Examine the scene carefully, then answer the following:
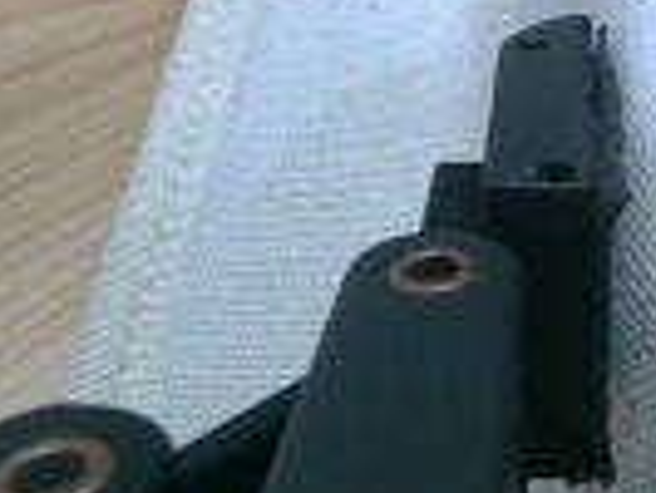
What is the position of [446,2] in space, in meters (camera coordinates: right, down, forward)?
(0.022, -0.045, 0.198)

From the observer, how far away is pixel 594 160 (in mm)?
84

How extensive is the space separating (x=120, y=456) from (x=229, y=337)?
11.1 centimetres

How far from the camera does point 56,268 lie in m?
0.19

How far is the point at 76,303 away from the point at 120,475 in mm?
123

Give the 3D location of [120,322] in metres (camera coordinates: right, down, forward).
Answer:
(-0.030, 0.011, 0.179)

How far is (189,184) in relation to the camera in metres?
0.19

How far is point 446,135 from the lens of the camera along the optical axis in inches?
7.33

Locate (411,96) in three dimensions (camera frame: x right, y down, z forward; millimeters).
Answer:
(15, -27, 191)

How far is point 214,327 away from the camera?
178 mm

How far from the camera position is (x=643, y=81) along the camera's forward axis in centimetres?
10.6

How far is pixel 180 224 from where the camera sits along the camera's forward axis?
18.6 cm

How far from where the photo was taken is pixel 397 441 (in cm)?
6.2

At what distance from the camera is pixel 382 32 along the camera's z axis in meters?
0.20
